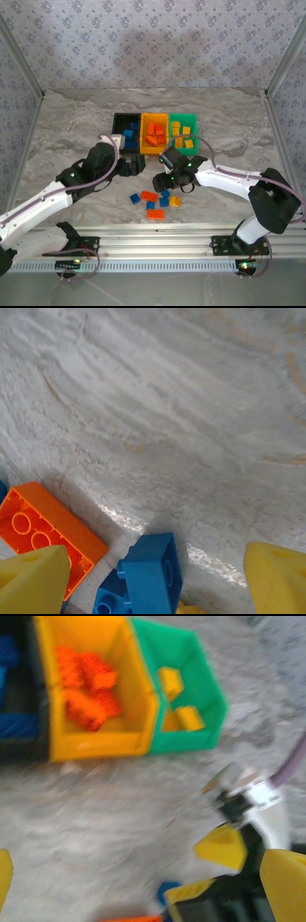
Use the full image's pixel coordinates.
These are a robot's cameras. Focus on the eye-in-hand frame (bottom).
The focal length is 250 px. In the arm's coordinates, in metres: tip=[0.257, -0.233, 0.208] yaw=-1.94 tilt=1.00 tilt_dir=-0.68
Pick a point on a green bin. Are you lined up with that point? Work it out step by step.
Green bin: at (209, 699)
Where the gripper would land if lowered straight down: (52, 884)
Gap right in the picture: about 0.176 m
Gap up in the picture: about 0.250 m
Picture right, in the arm's axes = (cos(yaw), sin(yaw)) = (cos(-1.94), sin(-1.94)) = (-0.361, -0.933)
Picture up, in the arm's axes = (-sin(yaw), cos(yaw)) = (0.933, -0.361)
Move = gap right * picture right + gap up * picture up = 0.176 * (-0.361, -0.933) + 0.250 * (0.933, -0.361) = (0.170, -0.254) m
New position = tip + move = (0.257, -0.233) + (0.170, -0.254) = (0.427, -0.487) m
Distance to move = sqrt(0.170^2 + (-0.254)^2) = 0.306 m
Lined up (within 0.02 m)? 0.306 >= 0.02, so no
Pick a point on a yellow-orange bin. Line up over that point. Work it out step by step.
Yellow-orange bin: at (97, 745)
Where the gripper would land if lowered straight down: (52, 884)
Gap right in the picture: about 0.022 m
Gap up in the picture: about 0.143 m
Picture right, in the arm's axes = (cos(yaw), sin(yaw)) = (cos(-1.94), sin(-1.94)) = (-0.361, -0.933)
Picture up, in the arm's axes = (-sin(yaw), cos(yaw)) = (0.933, -0.361)
Move = gap right * picture right + gap up * picture up = 0.022 * (-0.361, -0.933) + 0.143 * (0.933, -0.361) = (0.125, -0.072) m
New position = tip + move = (0.257, -0.233) + (0.125, -0.072) = (0.382, -0.305) m
Distance to move = sqrt(0.125^2 + (-0.072)^2) = 0.144 m
Lined up to begin with (within 0.02 m)? 0.144 >= 0.02, so no
